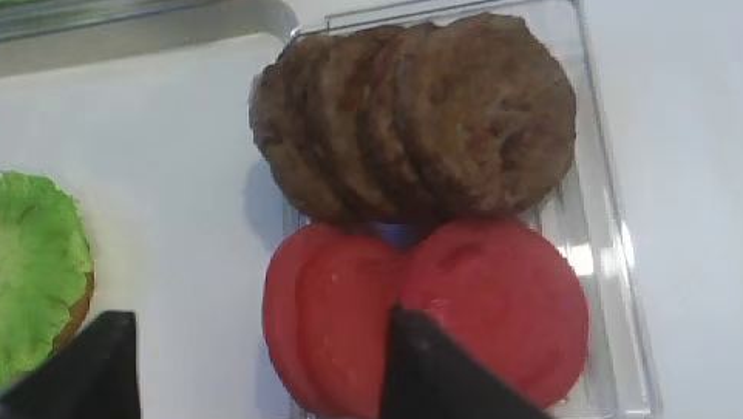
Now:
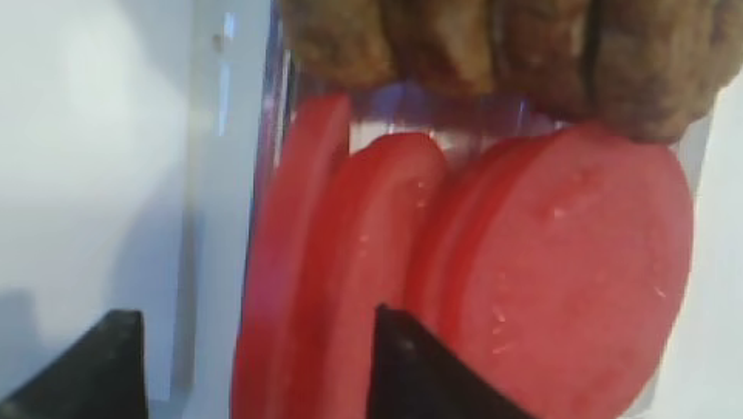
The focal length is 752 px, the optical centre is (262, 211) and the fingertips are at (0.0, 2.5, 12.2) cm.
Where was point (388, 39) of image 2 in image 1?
[335, 195]
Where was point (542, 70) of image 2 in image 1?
[404, 191]
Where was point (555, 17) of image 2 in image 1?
[388, 165]
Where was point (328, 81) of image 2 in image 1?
[311, 216]
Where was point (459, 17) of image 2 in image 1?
[355, 177]
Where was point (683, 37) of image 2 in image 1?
[456, 160]
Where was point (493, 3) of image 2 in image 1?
[368, 168]
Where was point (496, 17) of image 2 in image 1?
[373, 173]
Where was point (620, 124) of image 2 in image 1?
[459, 208]
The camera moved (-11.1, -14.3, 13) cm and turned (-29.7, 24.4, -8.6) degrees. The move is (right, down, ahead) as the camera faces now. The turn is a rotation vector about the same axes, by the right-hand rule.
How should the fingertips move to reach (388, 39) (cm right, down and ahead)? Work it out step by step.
In image 1: (335, 195)
Lens distortion: small
With the camera's turn undone = (335, 195) rotated by (29.7, -24.4, 8.6) degrees = (20, -272)
Parallax in x = 20 − 388 = -368 px
Pixels from centre = 20 − 262 = -242 px
Depth = (focal length × move right − pixels from centre × move ahead) / parallax = (752 × (-11.1) − (-242) × 13) / (-368) = (-8347.2 − (-3146)) / (-368) = -5201.2 / (-368) = 14.1 cm
Right of the camera = (x − centre x) × depth / focal length = (388 − 262) × 14.1 / 752 = 2.4 cm
Down from the camera = (y − centre y) × depth / focal length = (39 − 211) × 14.1 / 752 = -3.2 cm
Offset = (right, down, depth) − fingertips = (2.4, -3.2, 14.1) − (0.0, 2.5, 12.2) = (2.4, -5.7, 1.9) cm
Between the fingers? no
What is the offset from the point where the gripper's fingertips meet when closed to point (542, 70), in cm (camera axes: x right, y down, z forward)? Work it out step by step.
In image 1: (404, 191)
Lens distortion: small
With the camera's turn undone = (404, 191) rotated by (29.7, -24.4, 8.6) degrees = (104, -253)
Parallax in x = 104 − 542 = -438 px
Pixels from centre = 104 − 262 = -158 px
Depth = (focal length × move right − pixels from centre × move ahead) / parallax = (752 × (-11.1) − (-158) × 13) / (-438) = (-8347.2 − (-2054)) / (-438) = -6293.2 / (-438) = 14.4 cm
Right of the camera = (x − centre x) × depth / focal length = (542 − 262) × 14.4 / 752 = 5.4 cm
Down from the camera = (y − centre y) × depth / focal length = (70 − 211) × 14.4 / 752 = -2.7 cm
Offset = (right, down, depth) − fingertips = (5.4, -2.7, 14.4) − (0.0, 2.5, 12.2) = (5.4, -5.2, 2.2) cm
Between the fingers? no
